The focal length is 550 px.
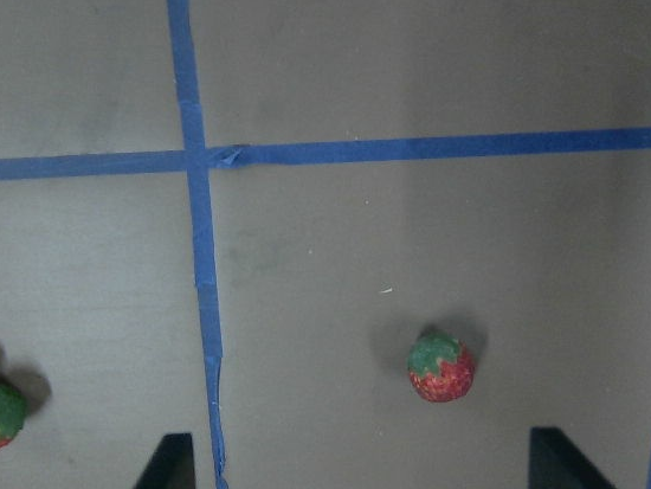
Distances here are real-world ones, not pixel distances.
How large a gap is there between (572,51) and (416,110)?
73 millimetres

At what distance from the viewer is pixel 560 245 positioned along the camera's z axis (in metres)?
0.27

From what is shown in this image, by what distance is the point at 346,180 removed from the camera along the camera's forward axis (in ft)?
0.86

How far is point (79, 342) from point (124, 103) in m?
0.12

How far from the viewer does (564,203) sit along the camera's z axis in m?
0.27

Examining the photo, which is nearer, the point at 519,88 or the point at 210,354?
the point at 519,88

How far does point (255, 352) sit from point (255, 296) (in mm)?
31

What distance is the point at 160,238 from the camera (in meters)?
0.27

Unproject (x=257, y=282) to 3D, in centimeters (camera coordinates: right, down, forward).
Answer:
(-3.4, 1.9, 27.3)

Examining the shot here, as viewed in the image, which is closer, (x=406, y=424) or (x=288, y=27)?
(x=288, y=27)

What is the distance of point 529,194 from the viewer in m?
0.26

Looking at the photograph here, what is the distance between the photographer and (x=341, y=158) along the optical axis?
258 millimetres

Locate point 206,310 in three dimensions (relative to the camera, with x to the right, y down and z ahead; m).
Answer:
(-0.060, 0.033, 0.276)

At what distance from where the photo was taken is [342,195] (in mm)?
263

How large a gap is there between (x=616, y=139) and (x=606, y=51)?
40mm

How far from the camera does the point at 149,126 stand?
9.96 inches

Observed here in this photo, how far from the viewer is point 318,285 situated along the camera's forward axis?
10.80 inches

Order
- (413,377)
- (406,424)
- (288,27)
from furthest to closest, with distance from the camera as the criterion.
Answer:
(406,424) → (413,377) → (288,27)

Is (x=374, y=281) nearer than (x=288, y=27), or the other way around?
(x=288, y=27)

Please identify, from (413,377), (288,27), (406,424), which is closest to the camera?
(288,27)

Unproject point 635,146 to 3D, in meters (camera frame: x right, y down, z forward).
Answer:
(0.144, -0.046, 0.258)

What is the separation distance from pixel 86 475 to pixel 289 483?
0.11 metres

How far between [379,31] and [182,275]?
14.8 centimetres
